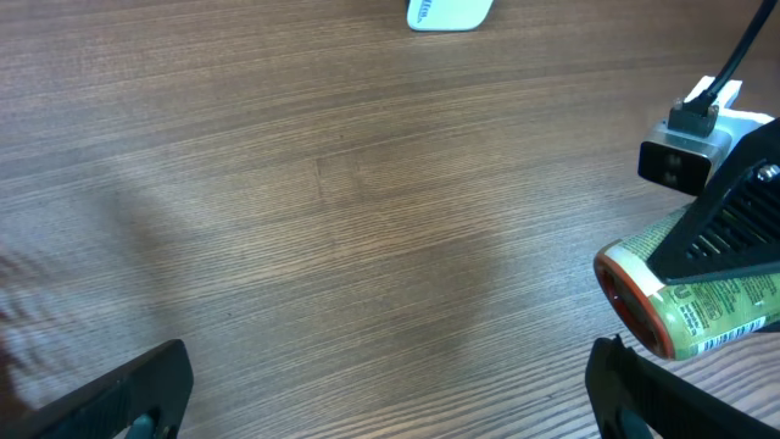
Left or right: where is the green cylindrical can relative to the jaws?
1. right
2. left
1

Give me the side offset to the white barcode label, measured from the fingertips.
1. left 5.9 in
2. right 5.9 in
2

How much approach distance remains between the fingertips and the green cylindrical can?
1. 2.8 in
2. 1.9 in
1

Would the gripper still be short of the white barcode label after advancing 1 in in the direction it points?
1. Yes
2. No
1

